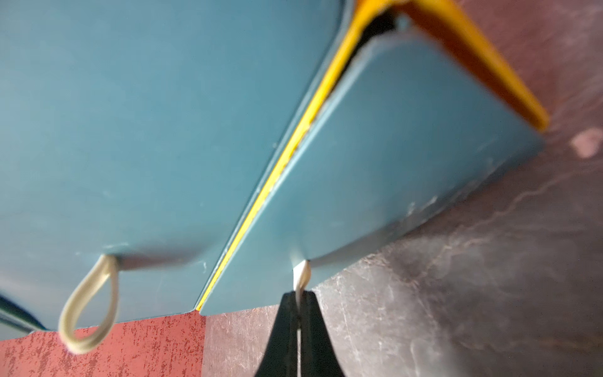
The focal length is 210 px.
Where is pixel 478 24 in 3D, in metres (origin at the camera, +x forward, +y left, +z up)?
(0.086, -0.074, 0.061)

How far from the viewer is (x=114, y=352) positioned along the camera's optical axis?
49.7cm

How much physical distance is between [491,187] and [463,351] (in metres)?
0.06

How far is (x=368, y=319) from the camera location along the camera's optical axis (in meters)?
0.12

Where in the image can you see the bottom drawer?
(407, 163)

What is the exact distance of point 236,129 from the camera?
0.04 m

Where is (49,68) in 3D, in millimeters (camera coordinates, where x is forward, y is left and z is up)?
(29, 35, 15)

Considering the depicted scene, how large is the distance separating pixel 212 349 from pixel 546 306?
54.5 centimetres

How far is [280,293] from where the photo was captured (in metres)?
0.14

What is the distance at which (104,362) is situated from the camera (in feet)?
1.59

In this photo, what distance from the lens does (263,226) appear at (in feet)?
0.21

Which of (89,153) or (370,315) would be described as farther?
(370,315)

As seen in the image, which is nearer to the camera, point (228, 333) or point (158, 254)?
point (158, 254)

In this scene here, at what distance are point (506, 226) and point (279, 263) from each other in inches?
3.26

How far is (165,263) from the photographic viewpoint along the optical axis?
74 millimetres

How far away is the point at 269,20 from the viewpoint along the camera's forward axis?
0.03 meters

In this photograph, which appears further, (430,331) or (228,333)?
(228,333)
